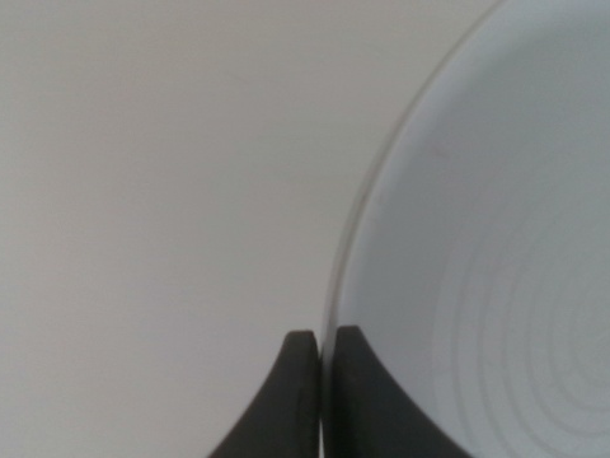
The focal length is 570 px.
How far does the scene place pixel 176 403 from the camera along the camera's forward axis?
0.716ft

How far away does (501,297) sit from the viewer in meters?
0.127

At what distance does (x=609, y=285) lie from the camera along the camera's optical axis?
0.134m

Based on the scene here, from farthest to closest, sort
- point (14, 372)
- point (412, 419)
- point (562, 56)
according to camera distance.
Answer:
point (14, 372), point (562, 56), point (412, 419)

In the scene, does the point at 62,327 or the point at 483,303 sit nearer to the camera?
the point at 483,303

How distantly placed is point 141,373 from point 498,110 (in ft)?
0.526

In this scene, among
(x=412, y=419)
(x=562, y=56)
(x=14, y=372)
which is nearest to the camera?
(x=412, y=419)

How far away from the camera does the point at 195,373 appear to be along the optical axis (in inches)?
8.63

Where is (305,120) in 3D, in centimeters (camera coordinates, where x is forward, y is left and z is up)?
(22.2, 0.0, 4.2)

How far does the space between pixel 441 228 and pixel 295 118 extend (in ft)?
0.372

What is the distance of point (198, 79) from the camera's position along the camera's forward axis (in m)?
0.215

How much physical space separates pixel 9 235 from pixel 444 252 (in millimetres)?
160

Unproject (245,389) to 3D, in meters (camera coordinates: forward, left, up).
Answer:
(0.222, 0.023, -0.062)

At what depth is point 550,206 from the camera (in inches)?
4.96

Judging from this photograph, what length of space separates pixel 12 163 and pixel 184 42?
76 millimetres

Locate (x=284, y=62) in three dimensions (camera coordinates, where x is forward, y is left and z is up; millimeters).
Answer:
(220, 8, 63)

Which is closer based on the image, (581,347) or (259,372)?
(581,347)

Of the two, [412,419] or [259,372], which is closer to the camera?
[412,419]

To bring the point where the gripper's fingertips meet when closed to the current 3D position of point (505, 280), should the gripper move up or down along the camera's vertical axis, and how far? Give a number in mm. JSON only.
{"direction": "up", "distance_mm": 20}

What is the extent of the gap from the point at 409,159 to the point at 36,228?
15.0cm

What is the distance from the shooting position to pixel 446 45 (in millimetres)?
233

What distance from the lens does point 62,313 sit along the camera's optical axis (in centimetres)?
21.1

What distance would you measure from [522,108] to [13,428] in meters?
0.199

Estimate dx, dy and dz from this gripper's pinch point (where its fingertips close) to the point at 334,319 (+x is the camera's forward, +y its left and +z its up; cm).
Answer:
(1.8, -0.2, 0.9)

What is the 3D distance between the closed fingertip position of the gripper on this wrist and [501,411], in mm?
44

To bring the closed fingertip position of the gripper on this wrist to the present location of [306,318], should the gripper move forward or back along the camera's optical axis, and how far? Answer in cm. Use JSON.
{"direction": "forward", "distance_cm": 10.7}

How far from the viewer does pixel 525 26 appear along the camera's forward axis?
120 mm
